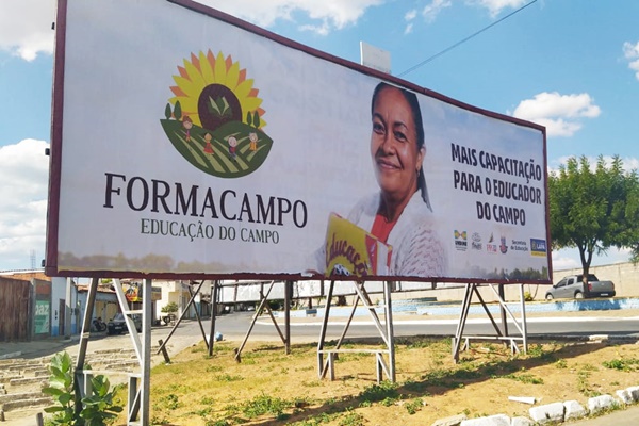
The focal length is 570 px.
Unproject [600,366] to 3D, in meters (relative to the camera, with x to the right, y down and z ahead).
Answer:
(5.79, 3.17, 11.81)

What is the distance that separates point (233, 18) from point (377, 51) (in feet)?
13.7

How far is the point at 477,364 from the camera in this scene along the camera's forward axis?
1345 centimetres

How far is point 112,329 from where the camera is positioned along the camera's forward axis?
142ft

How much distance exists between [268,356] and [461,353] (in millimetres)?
6178

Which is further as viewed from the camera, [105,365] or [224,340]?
[224,340]

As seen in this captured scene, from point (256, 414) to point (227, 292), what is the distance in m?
15.7

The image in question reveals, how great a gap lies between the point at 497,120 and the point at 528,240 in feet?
10.9

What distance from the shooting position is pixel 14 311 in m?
34.7

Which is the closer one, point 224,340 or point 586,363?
point 586,363

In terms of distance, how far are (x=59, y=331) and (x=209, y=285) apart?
75.0 ft

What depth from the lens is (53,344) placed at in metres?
34.2

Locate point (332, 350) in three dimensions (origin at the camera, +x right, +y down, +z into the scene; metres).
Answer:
(0.28, 2.85, 11.84)

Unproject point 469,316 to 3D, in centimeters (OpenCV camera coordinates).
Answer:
(954, 662, 3653)

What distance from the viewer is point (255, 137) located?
9.78 meters

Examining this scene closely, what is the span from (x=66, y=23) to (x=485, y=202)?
10260 mm

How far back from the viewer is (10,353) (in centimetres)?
2744

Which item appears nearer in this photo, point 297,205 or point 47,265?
point 47,265

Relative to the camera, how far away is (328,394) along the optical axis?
34.9 feet

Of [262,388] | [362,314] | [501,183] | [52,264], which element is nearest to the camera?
[52,264]

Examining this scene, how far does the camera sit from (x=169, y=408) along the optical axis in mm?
10133

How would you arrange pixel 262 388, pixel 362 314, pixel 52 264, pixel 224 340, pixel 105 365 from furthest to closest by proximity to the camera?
pixel 362 314
pixel 224 340
pixel 105 365
pixel 262 388
pixel 52 264

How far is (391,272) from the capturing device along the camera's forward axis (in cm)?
1184
